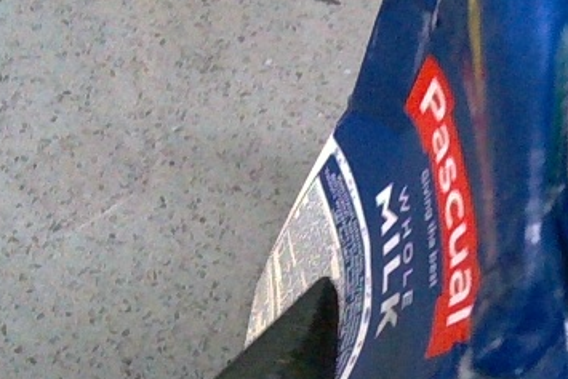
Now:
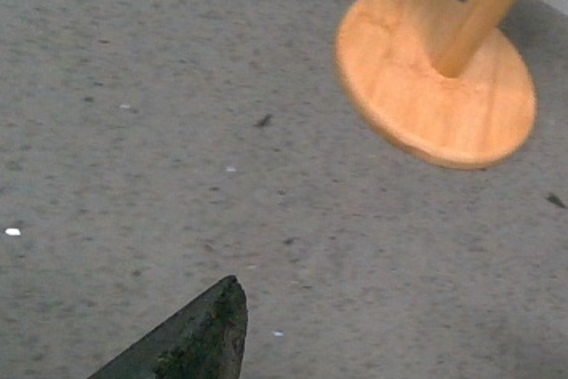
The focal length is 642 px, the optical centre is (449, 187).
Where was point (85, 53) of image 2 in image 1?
out of view
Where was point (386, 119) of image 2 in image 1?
out of view
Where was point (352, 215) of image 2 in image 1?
[19, 56]
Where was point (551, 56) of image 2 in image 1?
out of view
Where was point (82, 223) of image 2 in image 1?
out of view
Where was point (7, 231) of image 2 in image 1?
out of view
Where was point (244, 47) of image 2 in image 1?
out of view
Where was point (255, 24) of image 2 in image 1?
out of view
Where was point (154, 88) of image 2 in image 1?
out of view
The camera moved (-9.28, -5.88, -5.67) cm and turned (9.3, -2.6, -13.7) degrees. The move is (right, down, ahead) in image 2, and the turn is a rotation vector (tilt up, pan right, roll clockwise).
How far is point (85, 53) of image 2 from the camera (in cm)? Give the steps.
Match in image 1: out of view, so can't triangulate
Depth by eye ≈ 28.9 cm
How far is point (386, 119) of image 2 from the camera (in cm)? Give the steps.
Match in image 1: out of view, so can't triangulate
Depth by eye ≈ 34.0 cm
